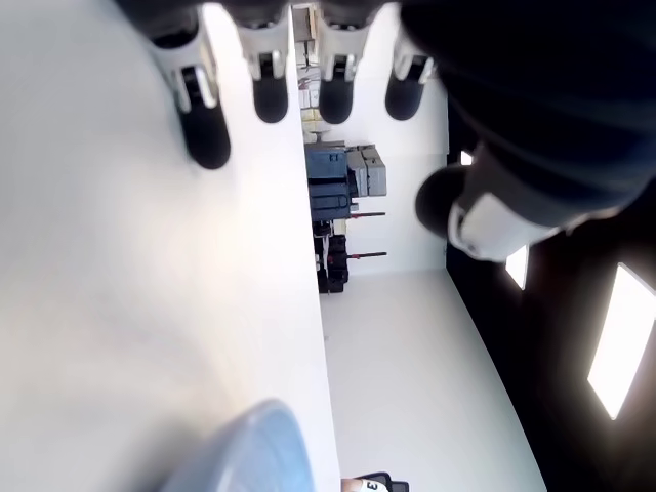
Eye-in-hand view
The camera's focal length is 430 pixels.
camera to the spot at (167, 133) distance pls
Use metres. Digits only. 0.104
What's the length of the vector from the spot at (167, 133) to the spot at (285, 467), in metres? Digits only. 0.111
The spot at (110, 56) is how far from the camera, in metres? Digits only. 0.073
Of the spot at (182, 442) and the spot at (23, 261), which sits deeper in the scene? spot at (182, 442)
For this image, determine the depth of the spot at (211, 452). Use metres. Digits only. 0.073
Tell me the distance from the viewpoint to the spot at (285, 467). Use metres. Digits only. 0.130
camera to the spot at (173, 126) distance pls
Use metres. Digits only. 0.107
